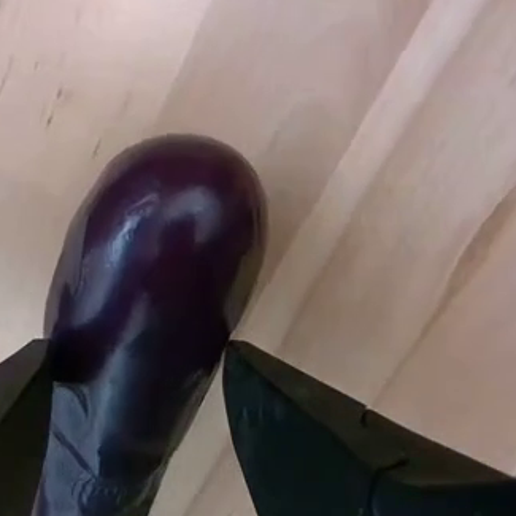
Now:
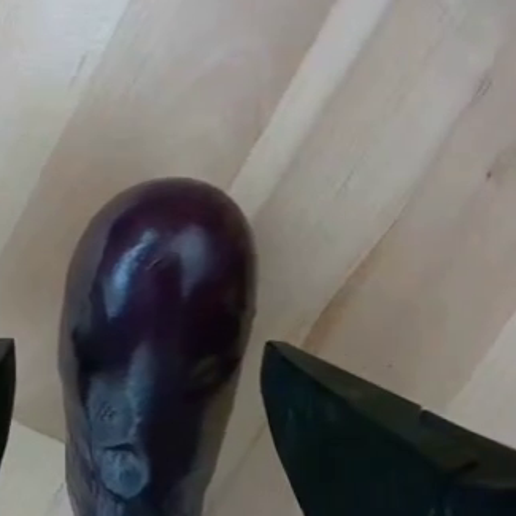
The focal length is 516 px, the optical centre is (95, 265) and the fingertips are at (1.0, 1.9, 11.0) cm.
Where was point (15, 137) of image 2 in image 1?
[146, 39]
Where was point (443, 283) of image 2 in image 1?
out of view
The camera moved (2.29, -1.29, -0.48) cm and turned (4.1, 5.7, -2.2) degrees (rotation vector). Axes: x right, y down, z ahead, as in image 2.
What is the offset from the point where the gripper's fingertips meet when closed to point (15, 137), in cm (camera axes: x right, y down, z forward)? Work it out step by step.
Match in image 1: (146, 39)
Lens distortion: small
Corrected for the turn = (146, 39) rotated by (-4.1, -5.7, 2.2) degrees = (101, 84)
Parallax in x = 101 - 15 = 86 px
Pixels from centre = 101 - 95 = 6 px
Depth = (focal length * move right - pixels from centre * move ahead) / parallax = (516 * 2.29 - 6 * (-0.48)) / 86 = (1181.64 - (-2.88)) / 86 = 1184.52 / 86 = 13.8 cm
Right of the camera = (x - centre x) * depth / focal length = (15 - 95) * 13.8 / 516 = -2.1 cm
Down from the camera = (y - centre y) * depth / focal length = (137 - 265) * 13.8 / 516 = -3.4 cm
From the fingertips = (right, down, depth) - fingertips = (-2.1, -3.4, 13.8) - (1.0, 1.9, 11.0) = (-3.1, -5.3, 2.8) cm
Between the fingers? no
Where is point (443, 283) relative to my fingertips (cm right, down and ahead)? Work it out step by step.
Match in image 1: out of view, so can't triangulate
Estimated depth: about 14.8 cm
Right of the camera = (x - centre x) * depth / focal length = (443 - 95) * 14.8 / 516 = 10.0 cm
Down from the camera = (y - centre y) * depth / focal length = (283 - 265) * 14.8 / 516 = 0.5 cm
From the fingertips = (right, down, depth) - fingertips = (10.0, 0.5, 14.8) - (1.0, 1.9, 11.0) = (9.0, -1.4, 3.8) cm
Between the fingers? no
